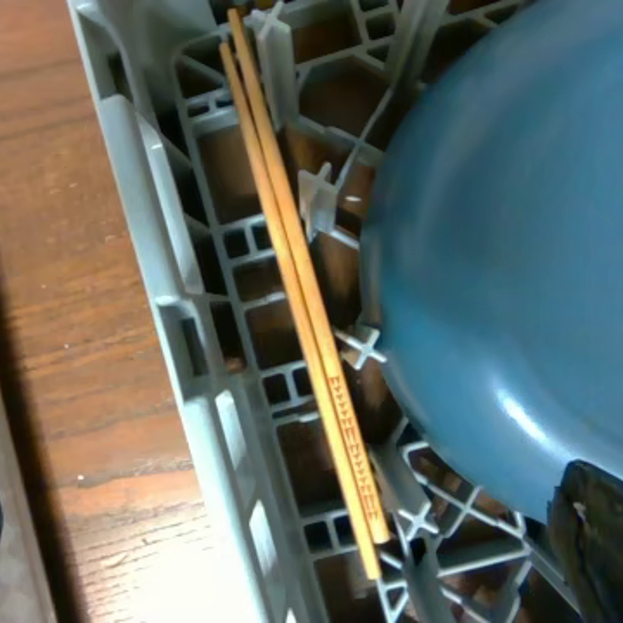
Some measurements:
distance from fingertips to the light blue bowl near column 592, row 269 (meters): 0.12
